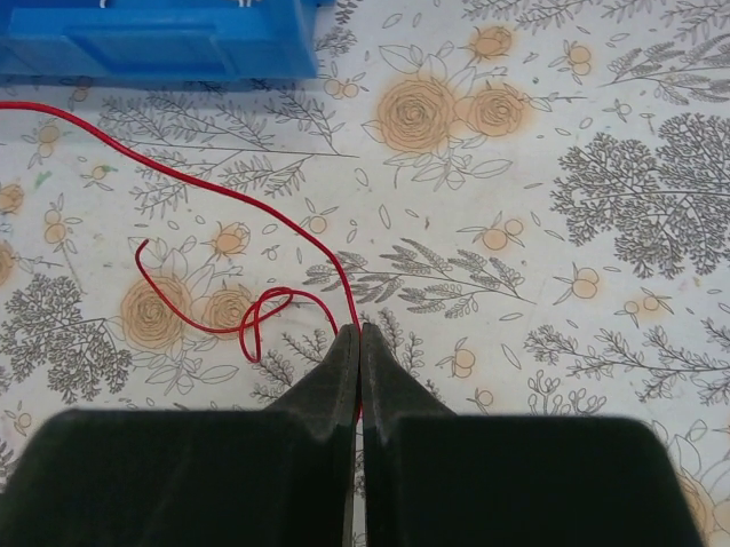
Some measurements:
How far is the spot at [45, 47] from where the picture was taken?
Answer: 213 mm
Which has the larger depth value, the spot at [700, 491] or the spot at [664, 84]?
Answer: The spot at [664, 84]
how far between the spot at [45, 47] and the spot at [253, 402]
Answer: 197 mm
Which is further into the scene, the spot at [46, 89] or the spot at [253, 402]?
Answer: The spot at [46, 89]
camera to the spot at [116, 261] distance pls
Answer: 243 mm
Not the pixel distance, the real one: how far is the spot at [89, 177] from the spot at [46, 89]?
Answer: 66 mm
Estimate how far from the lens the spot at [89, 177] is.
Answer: 254 mm
